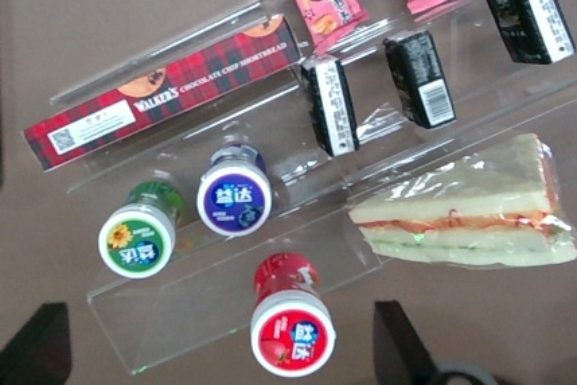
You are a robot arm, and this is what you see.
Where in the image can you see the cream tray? Not visible
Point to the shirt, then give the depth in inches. Not in this picture
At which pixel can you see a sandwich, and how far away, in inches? 460,209, 13.2 inches
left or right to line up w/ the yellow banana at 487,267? Not in view
